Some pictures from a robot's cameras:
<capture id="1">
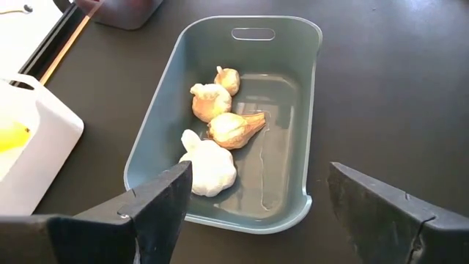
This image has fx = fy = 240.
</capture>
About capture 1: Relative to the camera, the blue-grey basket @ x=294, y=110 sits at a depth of 0.275 metres.
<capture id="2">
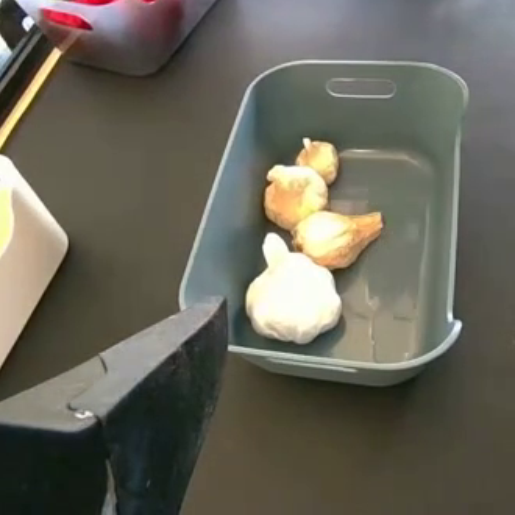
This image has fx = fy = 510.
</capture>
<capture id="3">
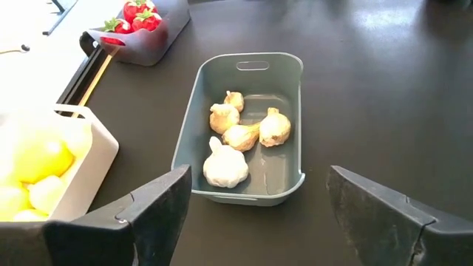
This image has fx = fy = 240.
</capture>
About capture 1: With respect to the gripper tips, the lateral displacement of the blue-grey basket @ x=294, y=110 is 0.056 metres right.
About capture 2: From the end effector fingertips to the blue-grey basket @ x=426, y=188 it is 0.274 metres.
